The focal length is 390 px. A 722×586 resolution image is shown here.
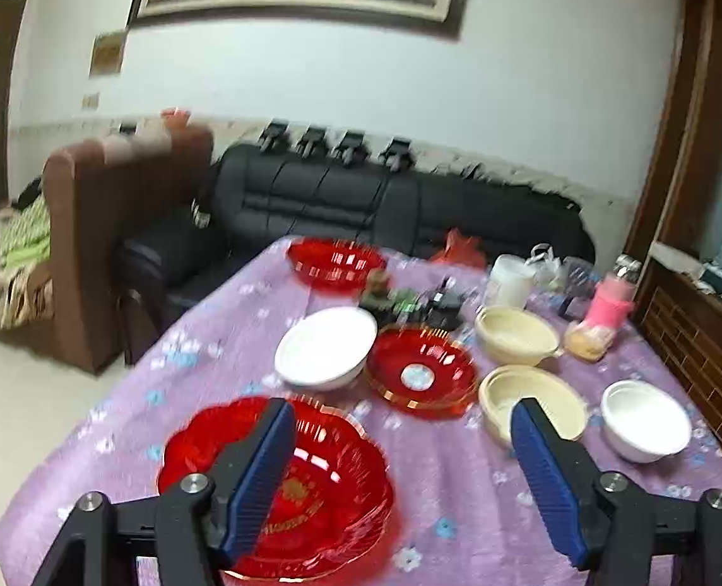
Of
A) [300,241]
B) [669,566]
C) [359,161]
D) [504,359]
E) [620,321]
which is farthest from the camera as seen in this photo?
[359,161]

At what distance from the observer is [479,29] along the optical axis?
1.492 m

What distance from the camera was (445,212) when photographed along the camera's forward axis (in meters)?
1.652

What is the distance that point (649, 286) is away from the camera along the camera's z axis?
1341mm

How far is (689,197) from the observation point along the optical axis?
1.196m

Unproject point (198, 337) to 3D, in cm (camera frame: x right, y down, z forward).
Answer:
(-23.0, 6.0, 51.2)

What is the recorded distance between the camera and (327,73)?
168.0cm

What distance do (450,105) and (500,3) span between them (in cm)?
62.4

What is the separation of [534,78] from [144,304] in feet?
6.575

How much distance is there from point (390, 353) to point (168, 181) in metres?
1.455

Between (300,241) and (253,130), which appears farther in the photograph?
(253,130)

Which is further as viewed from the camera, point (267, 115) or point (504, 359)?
point (267, 115)

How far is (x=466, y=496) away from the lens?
35.2 cm

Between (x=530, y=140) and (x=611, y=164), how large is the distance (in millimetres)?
482

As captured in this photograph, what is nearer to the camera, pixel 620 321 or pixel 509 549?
pixel 509 549

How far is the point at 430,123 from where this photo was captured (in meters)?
1.728

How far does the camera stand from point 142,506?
0.072m

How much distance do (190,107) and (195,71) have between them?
0.205m

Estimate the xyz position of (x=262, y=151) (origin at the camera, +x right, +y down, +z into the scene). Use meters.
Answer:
(-0.473, -0.664, 1.707)

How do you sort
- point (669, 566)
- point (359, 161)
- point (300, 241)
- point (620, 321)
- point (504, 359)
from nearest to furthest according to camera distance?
point (669, 566), point (504, 359), point (620, 321), point (300, 241), point (359, 161)

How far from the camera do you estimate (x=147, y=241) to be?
1.337 m

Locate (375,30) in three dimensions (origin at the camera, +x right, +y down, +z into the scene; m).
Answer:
(0.036, -1.263, 1.562)

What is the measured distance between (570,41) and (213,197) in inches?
75.65
